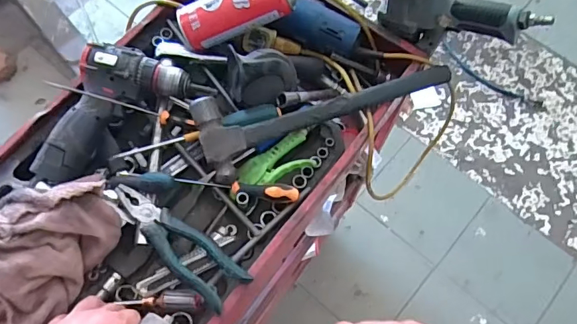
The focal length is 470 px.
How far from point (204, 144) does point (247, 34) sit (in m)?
0.197

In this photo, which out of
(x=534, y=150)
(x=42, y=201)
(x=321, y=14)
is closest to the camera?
(x=42, y=201)

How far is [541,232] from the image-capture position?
4.646 ft

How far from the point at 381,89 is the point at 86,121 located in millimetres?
386

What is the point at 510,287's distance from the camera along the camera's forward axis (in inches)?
53.26

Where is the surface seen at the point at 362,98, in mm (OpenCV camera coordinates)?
(99, -86, 637)

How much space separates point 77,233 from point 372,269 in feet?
3.210

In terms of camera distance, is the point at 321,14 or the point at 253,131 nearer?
the point at 253,131

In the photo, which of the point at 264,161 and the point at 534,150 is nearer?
the point at 264,161

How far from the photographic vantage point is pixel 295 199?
60.8 centimetres

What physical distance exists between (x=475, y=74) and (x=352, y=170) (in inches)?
38.47

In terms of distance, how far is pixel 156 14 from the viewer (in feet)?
2.350

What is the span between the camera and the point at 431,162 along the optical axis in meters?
1.498

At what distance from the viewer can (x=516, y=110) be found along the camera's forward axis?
1.564 metres

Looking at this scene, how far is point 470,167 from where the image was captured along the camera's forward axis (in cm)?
149.0

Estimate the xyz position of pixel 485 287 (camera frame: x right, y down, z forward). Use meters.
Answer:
(0.564, 0.360, 1.356)

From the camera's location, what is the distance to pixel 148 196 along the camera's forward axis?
606 millimetres

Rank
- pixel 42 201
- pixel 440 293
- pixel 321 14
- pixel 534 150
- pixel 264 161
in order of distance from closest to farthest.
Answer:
pixel 42 201
pixel 264 161
pixel 321 14
pixel 440 293
pixel 534 150

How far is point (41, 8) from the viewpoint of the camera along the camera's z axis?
1.504m

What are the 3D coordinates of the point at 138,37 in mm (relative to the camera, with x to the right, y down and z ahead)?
(-226, -188, 713)

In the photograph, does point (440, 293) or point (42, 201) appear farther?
point (440, 293)

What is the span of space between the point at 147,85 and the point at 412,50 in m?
0.381

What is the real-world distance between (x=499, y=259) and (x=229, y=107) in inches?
41.24
